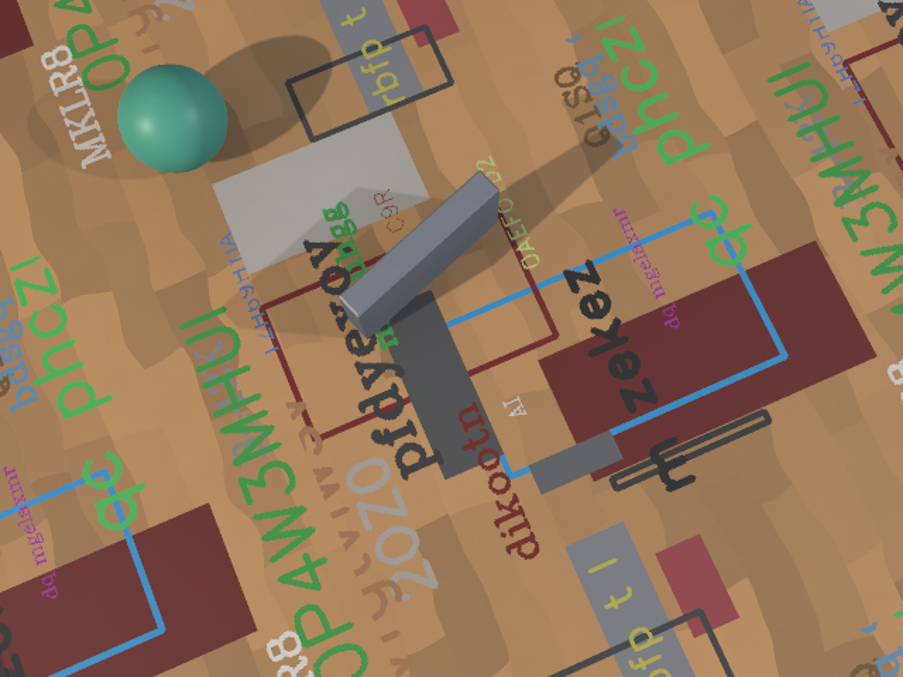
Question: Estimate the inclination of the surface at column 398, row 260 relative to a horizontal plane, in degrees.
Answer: 0

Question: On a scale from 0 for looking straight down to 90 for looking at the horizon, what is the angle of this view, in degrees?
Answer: 12

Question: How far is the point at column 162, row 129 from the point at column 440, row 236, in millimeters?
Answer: 107

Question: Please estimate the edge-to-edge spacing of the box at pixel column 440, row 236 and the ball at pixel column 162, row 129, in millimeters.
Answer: 78

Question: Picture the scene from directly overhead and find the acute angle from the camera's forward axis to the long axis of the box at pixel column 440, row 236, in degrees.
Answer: 51

